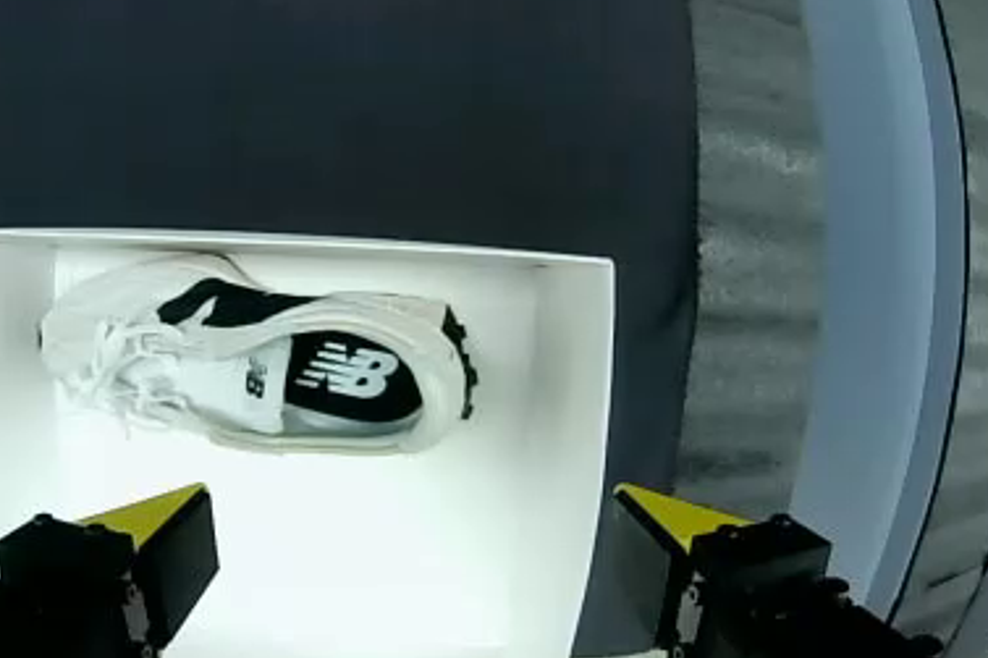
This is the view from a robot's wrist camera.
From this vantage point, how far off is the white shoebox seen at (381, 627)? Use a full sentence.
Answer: The depth of the white shoebox seen at (381, 627) is 36.6 centimeters.
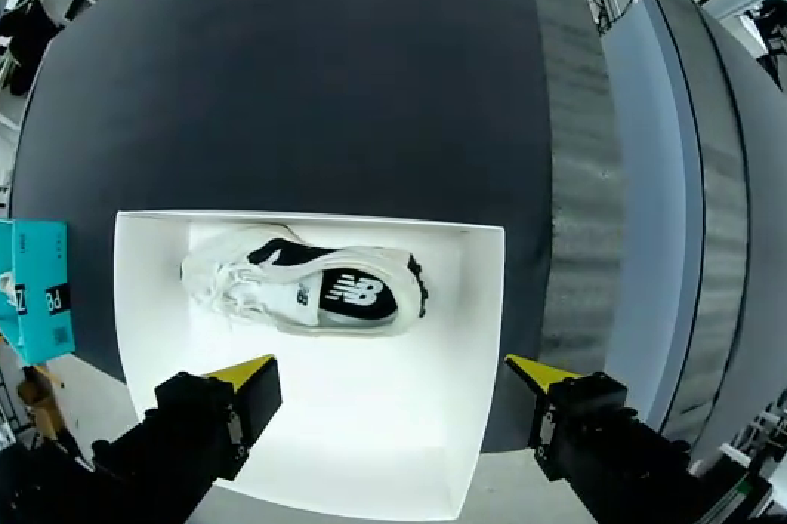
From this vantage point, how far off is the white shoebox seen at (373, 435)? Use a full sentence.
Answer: The depth of the white shoebox seen at (373, 435) is 36.6 centimeters.
